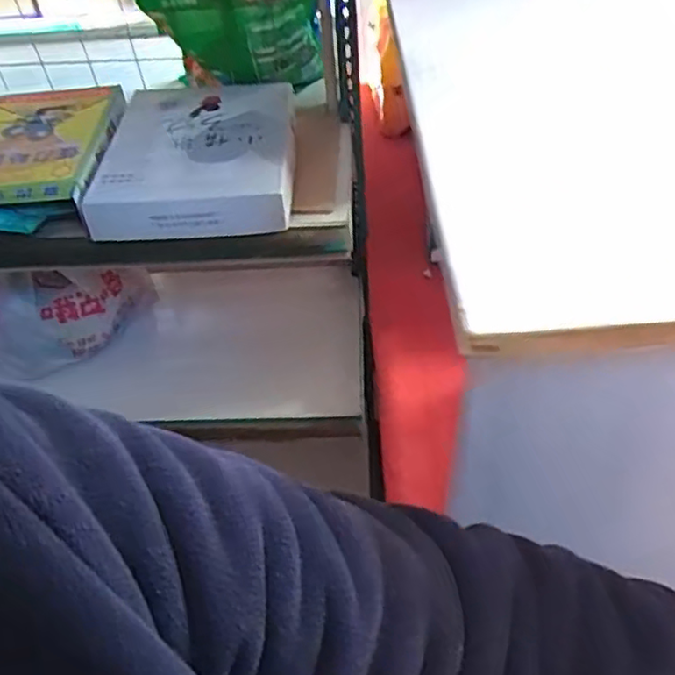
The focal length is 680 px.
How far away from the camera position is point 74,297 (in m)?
1.028

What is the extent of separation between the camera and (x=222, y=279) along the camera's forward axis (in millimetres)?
1408

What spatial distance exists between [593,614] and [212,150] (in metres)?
0.705

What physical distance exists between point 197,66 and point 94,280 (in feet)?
1.187

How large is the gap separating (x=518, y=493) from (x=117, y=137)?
678mm

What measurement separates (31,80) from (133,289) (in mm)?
362

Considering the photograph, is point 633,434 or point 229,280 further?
point 229,280

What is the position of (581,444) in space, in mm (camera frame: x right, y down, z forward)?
(148, 65, 411)

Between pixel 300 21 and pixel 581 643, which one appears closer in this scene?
pixel 581 643

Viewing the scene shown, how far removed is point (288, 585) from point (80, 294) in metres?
0.915

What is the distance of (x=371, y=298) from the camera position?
1079 mm

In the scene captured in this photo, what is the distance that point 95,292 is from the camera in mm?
1044

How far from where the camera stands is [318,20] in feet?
3.076

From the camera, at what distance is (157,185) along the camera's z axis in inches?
30.92

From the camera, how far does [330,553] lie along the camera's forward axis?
222mm

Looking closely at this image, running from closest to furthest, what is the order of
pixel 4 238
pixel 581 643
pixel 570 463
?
pixel 581 643
pixel 570 463
pixel 4 238

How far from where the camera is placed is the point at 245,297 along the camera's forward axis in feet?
4.798

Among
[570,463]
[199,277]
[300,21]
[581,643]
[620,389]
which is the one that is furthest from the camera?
[199,277]

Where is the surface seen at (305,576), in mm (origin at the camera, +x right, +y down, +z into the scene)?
(-10, 75, 212)

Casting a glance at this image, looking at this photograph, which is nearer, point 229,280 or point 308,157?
point 308,157

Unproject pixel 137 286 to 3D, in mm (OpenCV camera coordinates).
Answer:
(-350, -90, 1183)

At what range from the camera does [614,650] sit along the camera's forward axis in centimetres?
26.7

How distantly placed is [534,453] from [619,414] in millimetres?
56
